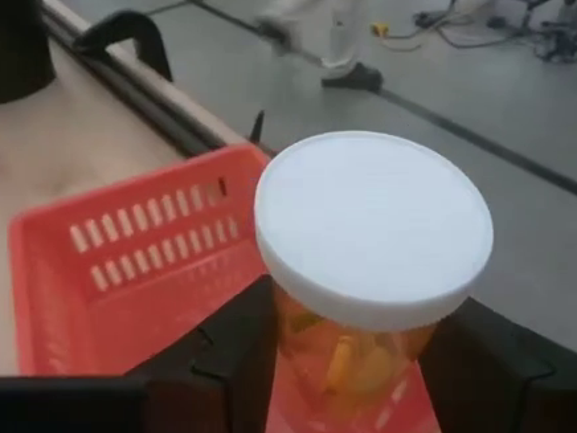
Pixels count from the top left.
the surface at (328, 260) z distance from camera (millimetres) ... 73
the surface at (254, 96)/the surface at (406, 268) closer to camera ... surface at (406, 268)
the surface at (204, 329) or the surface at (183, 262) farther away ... surface at (183, 262)
